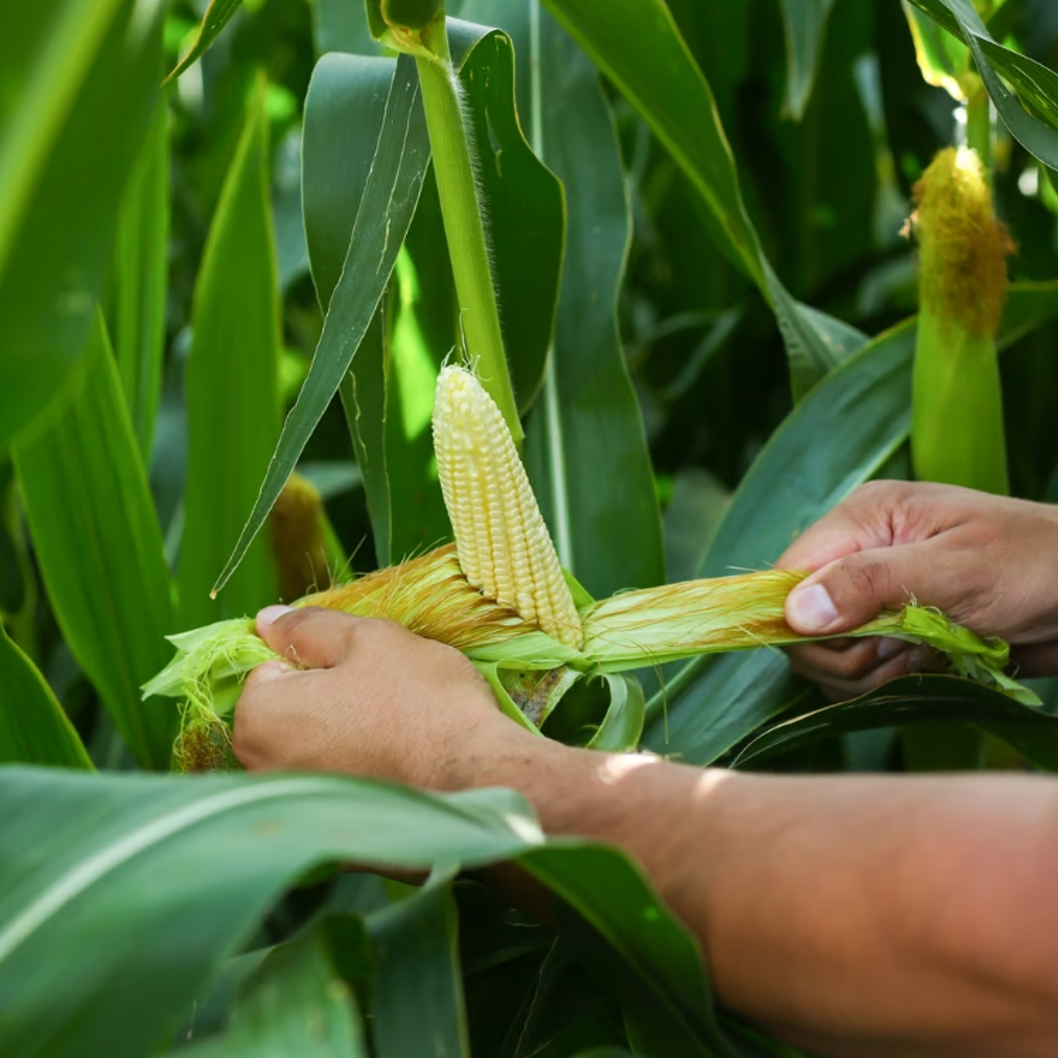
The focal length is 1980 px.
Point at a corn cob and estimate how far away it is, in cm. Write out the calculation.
Location: (497, 511)
Edge pixels: (442, 374), (567, 645)
Apparent size = √((567 − 442)² + (645 − 374)²) = 298 px
Real size ≈ 14.0 cm
Distance from the camera = focal length × real size / apparent size = 1980 × 14.0 / 298 = 93.0 cm
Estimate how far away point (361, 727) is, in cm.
87.6
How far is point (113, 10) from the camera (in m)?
0.677
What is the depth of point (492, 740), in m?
0.832
